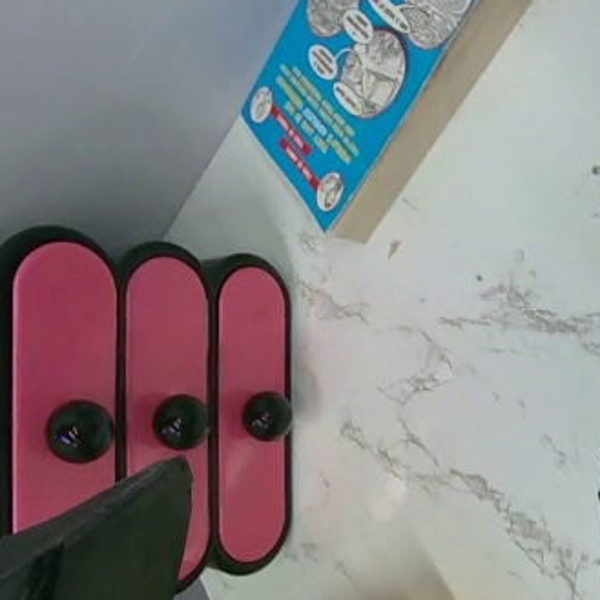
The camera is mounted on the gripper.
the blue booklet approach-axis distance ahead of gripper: 0.315m
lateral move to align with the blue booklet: left by 0.006m
